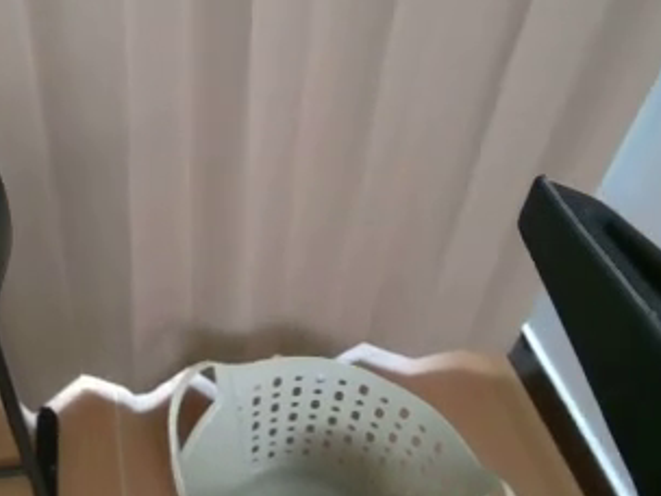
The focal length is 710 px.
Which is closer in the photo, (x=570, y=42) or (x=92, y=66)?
(x=92, y=66)

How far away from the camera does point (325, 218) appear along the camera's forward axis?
1.175 meters

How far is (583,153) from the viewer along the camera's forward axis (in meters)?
1.203

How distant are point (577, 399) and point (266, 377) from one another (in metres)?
0.644

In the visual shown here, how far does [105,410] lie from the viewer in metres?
1.370

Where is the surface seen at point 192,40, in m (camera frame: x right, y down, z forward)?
(-0.173, -0.261, 0.877)

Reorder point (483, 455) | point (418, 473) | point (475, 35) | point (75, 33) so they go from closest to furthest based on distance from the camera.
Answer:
point (75, 33)
point (475, 35)
point (418, 473)
point (483, 455)

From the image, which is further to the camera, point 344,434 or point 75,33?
point 344,434

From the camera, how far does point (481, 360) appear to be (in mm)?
1603

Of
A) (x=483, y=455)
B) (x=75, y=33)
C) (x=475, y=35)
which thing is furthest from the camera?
(x=483, y=455)

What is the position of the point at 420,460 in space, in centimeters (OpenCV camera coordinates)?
(13.5, 32.7, 114.4)

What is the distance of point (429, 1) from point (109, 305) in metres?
0.700

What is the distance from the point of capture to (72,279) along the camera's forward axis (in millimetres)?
1168

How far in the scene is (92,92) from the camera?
2.881 feet

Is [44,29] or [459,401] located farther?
[459,401]

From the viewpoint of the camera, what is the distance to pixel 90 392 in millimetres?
1386

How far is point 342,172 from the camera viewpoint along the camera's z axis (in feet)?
3.635

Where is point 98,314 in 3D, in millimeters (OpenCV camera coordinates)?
(-407, 117, 1217)

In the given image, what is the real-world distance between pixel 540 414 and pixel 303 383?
1.970 ft

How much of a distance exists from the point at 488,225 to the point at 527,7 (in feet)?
1.388

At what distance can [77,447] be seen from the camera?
1.301 metres

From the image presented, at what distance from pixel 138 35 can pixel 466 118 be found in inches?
20.13

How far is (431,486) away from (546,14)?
701 mm
